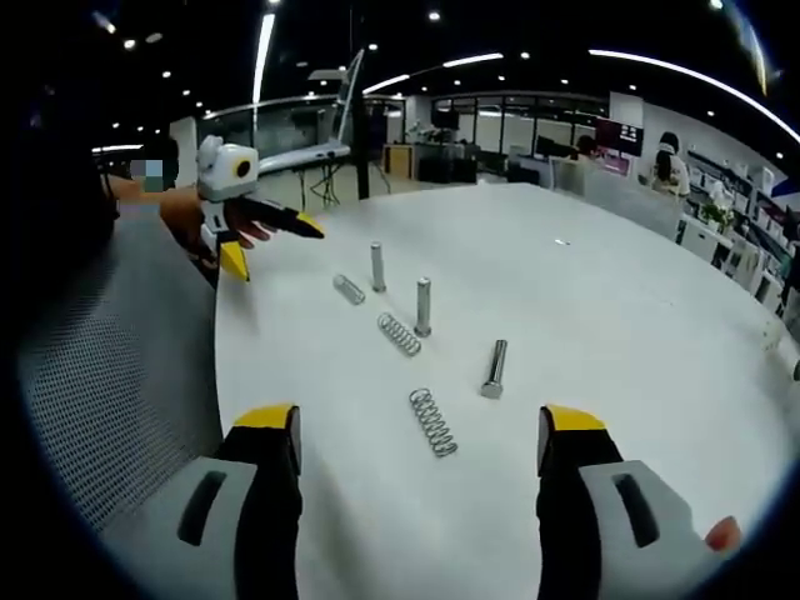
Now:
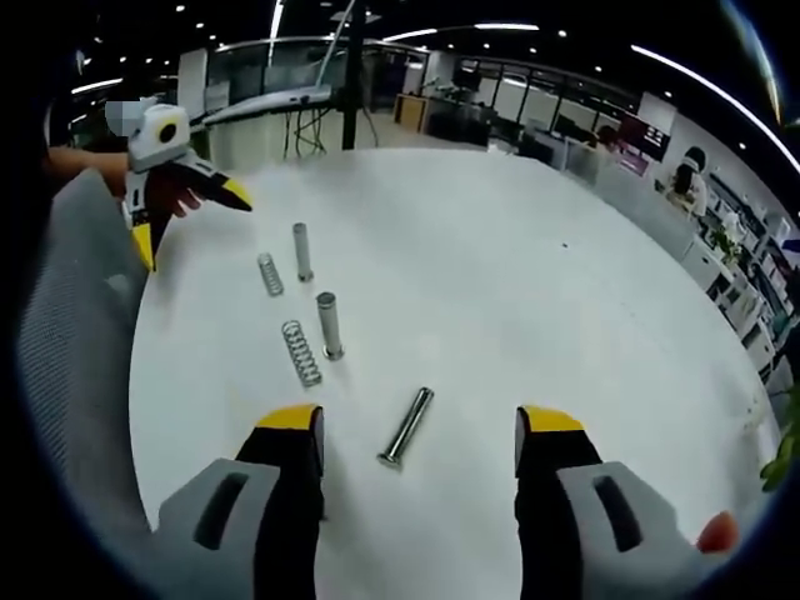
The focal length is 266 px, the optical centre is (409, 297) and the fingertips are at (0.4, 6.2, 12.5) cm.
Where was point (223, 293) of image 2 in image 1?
[309, 306]
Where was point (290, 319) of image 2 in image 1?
[383, 313]
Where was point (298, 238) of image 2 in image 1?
[374, 254]
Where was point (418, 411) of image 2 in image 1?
[500, 354]
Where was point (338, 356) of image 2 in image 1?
[426, 334]
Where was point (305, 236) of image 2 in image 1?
[380, 253]
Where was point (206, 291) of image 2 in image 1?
[292, 307]
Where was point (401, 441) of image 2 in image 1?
[498, 372]
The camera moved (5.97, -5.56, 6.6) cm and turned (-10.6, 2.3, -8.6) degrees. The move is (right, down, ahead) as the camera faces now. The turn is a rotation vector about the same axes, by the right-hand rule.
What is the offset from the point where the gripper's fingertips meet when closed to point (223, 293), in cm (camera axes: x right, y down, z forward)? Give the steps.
In image 1: (309, 306)
Lens distortion: too large to triangulate
Depth ≈ 21.4 cm
Right of the camera ≈ -18.3 cm
Down from the camera ≈ -0.5 cm
Offset = (right, down, depth) − fingertips = (-18.3, -0.5, 21.4) − (0.4, 6.2, 12.5) = (-18.7, -6.7, 8.9) cm
Is that point where the fingertips would close? no
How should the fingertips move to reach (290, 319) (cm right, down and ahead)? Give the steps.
In image 1: (383, 313)
Lens distortion: too large to triangulate
Depth ≈ 20.7 cm
Right of the camera ≈ -10.0 cm
Down from the camera ≈ 1.8 cm
Offset = (right, down, depth) − fingertips = (-10.0, 1.8, 20.7) − (0.4, 6.2, 12.5) = (-10.4, -4.4, 8.2) cm
Is that point where the fingertips would close? no
